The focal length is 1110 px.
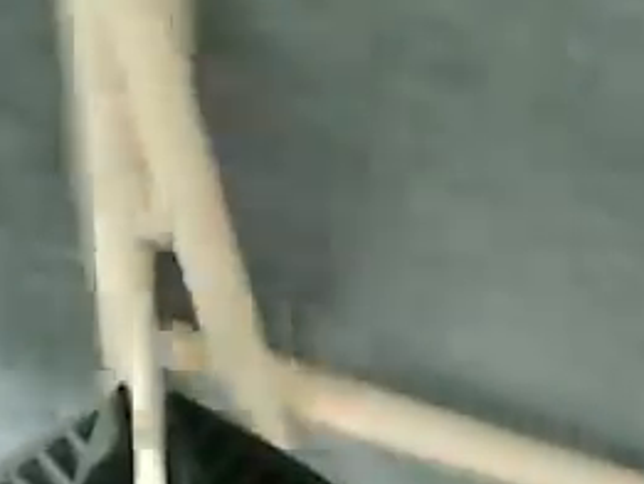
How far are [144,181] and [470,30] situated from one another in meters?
0.037

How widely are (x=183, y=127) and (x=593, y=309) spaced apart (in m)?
0.050

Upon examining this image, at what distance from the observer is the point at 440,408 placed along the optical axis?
0.430 ft

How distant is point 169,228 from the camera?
12.2 centimetres

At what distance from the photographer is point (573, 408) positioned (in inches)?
5.20

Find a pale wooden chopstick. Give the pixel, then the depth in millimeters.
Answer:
(117,70), 115 millimeters

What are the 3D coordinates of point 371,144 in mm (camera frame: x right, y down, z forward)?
(5, -10, 119)

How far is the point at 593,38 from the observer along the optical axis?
11.6 centimetres

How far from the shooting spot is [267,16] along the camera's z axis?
11.3cm

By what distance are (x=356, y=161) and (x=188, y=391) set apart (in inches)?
1.32

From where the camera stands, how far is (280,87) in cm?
11.6

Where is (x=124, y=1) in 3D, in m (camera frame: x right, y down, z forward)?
(-0.020, -0.024, 0.112)

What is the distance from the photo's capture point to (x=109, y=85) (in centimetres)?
11.5

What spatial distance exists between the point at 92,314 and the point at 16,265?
10 millimetres

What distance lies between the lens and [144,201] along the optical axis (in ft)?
0.396
